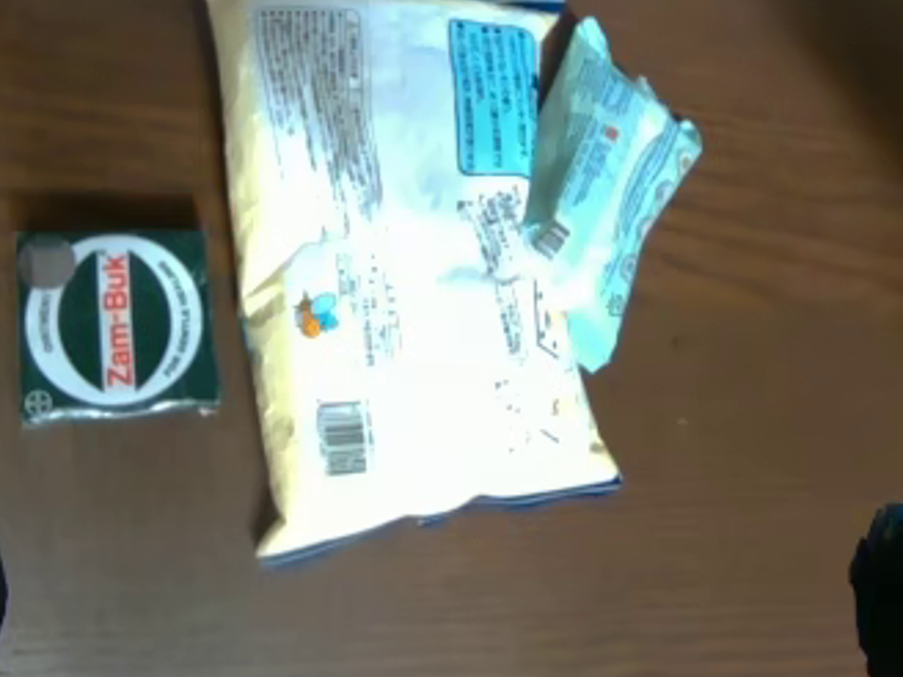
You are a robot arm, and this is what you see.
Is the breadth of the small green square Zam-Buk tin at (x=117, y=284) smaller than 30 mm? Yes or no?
no
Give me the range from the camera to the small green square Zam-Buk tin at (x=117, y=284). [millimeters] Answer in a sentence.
The z-distance from the camera to the small green square Zam-Buk tin at (x=117, y=284) is 294 mm.
